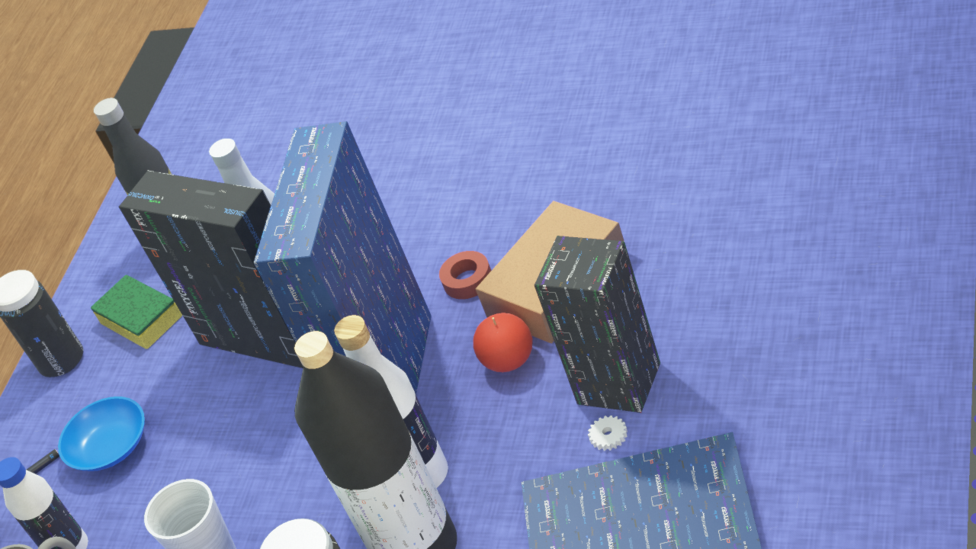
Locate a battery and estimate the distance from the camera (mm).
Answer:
[43,462], 1860 mm

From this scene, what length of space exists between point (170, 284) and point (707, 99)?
685 mm

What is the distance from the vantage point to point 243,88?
228.3 centimetres

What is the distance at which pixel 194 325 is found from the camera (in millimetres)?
1909

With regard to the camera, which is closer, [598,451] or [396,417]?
[396,417]

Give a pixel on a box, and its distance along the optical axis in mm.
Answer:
(339, 251), 1608 mm

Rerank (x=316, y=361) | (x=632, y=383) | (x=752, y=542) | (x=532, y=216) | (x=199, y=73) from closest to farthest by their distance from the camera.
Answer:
(x=316, y=361)
(x=752, y=542)
(x=632, y=383)
(x=532, y=216)
(x=199, y=73)

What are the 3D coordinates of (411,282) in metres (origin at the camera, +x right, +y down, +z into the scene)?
(-0.085, 0.009, 1.810)

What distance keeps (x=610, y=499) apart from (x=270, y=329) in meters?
0.46

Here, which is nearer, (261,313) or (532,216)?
(261,313)

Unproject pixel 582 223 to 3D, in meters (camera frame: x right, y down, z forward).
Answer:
(0.106, -0.057, 1.833)

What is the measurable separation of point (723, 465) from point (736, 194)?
0.40 m

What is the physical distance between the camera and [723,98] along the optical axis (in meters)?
1.99

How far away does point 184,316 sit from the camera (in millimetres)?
1903

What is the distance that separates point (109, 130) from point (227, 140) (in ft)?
0.66

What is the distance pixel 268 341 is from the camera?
1.85 meters

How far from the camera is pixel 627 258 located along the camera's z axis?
1.61m

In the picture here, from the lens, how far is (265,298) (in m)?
1.78

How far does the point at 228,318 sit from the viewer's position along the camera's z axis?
1.86 m
